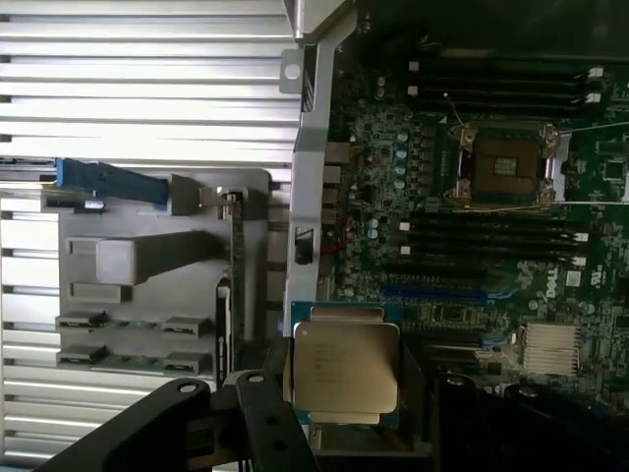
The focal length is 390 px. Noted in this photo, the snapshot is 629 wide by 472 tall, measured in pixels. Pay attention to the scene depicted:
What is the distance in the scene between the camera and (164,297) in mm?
388

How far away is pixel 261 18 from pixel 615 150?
1.121 feet

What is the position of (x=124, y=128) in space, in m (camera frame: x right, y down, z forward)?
(-0.192, -0.114, 0.389)

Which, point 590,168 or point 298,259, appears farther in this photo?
point 590,168

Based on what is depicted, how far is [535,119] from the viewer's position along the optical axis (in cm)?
33.5

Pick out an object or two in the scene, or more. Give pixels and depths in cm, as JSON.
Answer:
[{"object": "cpu", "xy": [346, 367], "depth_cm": 13.5}]

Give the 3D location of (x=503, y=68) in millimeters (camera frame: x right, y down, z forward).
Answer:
(165, -150, 333)

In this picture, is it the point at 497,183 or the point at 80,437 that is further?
the point at 80,437

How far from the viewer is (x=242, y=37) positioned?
370mm

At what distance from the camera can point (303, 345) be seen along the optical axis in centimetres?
13.7

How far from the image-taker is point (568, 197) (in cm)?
33.8

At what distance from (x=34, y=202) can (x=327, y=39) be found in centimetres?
36.2

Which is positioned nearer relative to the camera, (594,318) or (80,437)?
(594,318)

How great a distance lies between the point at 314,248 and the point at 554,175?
0.811 ft

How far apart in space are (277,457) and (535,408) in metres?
0.06

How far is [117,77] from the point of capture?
0.39 m

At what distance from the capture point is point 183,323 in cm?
37.0

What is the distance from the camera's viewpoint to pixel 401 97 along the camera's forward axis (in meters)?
0.34
